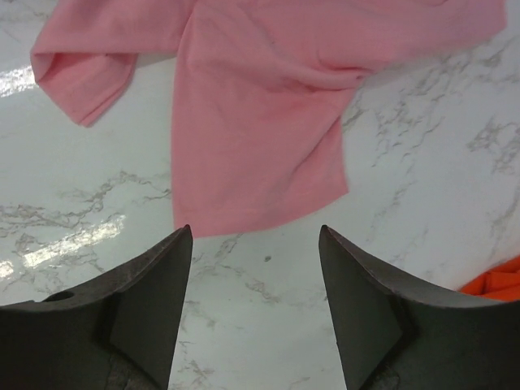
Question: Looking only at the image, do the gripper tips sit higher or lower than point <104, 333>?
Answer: Higher.

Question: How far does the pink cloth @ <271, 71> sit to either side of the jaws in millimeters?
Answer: Right: 14 mm.

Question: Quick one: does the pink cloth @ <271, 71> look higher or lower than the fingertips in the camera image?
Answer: Higher.

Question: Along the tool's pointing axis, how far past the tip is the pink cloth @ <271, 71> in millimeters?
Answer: Approximately 172 mm.

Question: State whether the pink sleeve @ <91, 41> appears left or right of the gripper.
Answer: Left.

